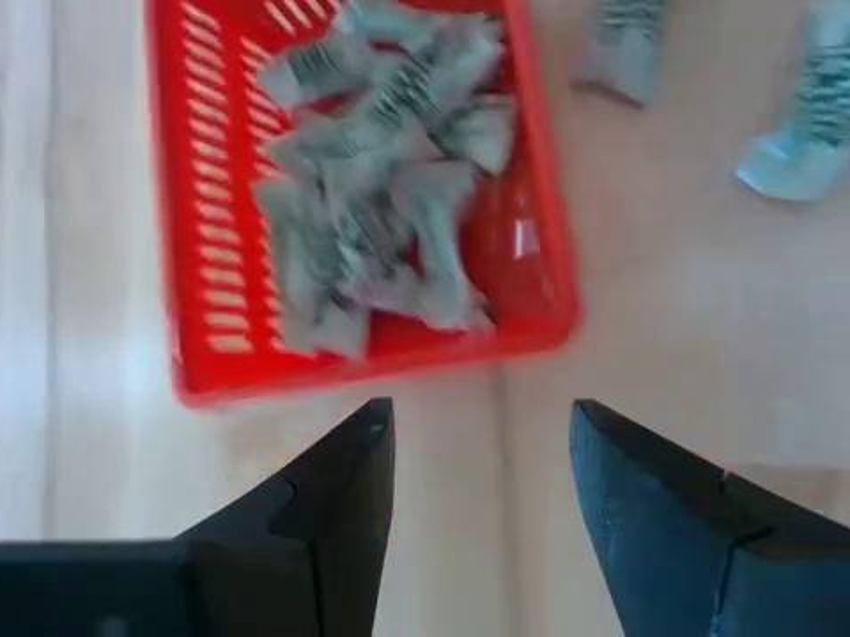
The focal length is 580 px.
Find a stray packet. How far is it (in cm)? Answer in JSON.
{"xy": [622, 59], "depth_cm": 17.0}
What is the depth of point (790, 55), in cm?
16.2
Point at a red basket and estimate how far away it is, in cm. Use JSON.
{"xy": [216, 36], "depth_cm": 19.5}
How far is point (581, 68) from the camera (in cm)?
18.2
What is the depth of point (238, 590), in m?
0.04
